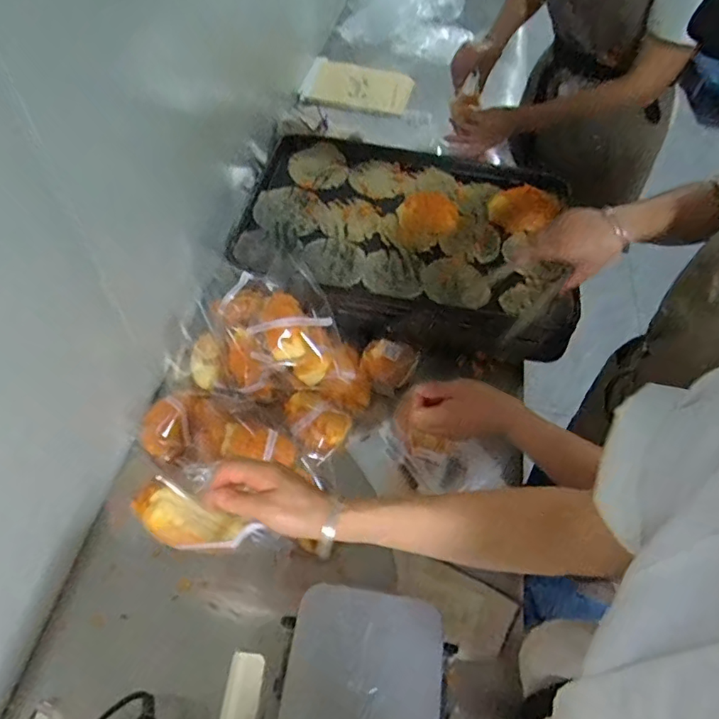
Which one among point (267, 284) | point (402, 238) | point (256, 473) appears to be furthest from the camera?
point (402, 238)

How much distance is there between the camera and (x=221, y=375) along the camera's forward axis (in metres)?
0.793

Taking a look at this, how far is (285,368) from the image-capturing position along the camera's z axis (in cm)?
78.1

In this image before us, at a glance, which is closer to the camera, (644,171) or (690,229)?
(690,229)

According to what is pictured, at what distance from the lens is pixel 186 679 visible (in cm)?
64.8

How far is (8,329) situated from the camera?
2.572 ft

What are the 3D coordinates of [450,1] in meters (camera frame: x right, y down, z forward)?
(0.259, -1.022, 1.495)

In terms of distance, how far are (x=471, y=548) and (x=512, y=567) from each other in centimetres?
4.0

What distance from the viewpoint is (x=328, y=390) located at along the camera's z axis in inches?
31.43

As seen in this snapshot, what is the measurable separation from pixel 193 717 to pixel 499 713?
37.3 cm

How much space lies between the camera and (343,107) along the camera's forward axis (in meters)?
1.269

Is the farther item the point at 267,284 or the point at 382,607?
the point at 267,284

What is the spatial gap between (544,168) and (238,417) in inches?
42.37

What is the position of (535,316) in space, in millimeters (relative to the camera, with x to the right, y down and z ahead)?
(281, -68, 839)

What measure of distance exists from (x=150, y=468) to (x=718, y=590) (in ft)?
2.225

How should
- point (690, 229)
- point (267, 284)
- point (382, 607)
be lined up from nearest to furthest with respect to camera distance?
1. point (382, 607)
2. point (690, 229)
3. point (267, 284)

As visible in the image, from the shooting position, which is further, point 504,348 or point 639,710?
point 504,348

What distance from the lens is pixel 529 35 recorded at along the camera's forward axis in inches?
50.22

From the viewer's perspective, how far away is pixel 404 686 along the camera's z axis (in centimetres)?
51.9

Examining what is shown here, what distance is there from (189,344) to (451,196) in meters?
0.548

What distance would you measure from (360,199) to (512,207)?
27.9 centimetres

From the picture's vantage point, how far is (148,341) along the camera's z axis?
824 millimetres

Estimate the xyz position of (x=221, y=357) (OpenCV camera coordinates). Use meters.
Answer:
(-0.214, -0.003, 0.811)
